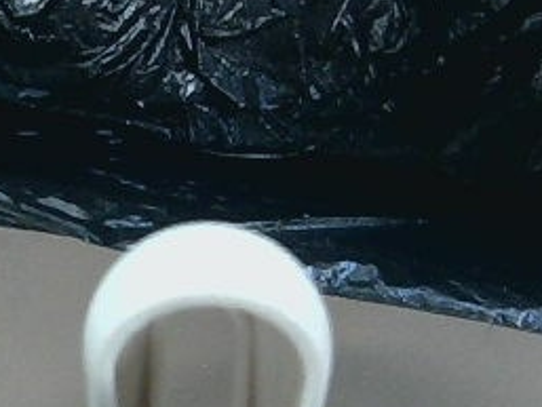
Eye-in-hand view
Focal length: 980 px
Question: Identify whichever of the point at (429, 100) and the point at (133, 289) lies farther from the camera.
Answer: the point at (429, 100)

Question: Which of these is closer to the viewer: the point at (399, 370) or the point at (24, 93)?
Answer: the point at (24, 93)

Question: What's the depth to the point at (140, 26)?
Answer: 36.6 centimeters

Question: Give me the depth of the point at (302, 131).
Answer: 38.3 centimeters

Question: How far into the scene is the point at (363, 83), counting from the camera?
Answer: 38.3 centimeters

